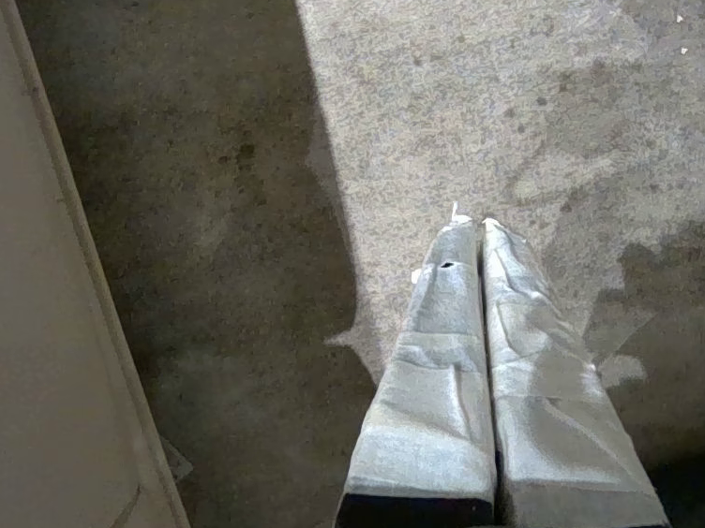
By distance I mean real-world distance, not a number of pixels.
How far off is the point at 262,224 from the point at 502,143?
8.09 inches

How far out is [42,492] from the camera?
0.941ft

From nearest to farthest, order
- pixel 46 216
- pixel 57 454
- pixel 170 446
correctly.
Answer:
1. pixel 57 454
2. pixel 46 216
3. pixel 170 446

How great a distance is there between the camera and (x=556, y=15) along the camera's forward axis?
17.57 inches

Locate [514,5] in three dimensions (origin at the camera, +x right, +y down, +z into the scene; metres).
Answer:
(0.123, -0.196, 0.450)

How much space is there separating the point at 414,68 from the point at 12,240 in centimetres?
30.0

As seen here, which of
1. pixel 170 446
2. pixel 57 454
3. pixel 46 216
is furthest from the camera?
pixel 170 446

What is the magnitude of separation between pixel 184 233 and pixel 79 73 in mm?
148

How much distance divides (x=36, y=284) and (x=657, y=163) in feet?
1.406

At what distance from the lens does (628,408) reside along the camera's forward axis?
504 millimetres

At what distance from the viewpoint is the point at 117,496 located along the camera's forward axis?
13.88 inches

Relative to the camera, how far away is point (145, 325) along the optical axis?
54.6cm

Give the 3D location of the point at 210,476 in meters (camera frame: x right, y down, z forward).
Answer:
(-0.128, 0.196, 0.572)

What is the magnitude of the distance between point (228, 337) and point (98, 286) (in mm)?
169

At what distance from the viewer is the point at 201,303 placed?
535 mm

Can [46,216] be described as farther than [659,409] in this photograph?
No

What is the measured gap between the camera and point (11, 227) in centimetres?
30.7

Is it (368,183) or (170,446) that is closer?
(368,183)

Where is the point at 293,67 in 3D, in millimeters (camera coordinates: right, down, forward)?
(-44, -153, 483)

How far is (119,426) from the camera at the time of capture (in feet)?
1.221

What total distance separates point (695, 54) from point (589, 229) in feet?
0.504

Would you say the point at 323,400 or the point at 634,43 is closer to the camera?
the point at 634,43

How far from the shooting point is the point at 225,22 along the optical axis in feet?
1.588
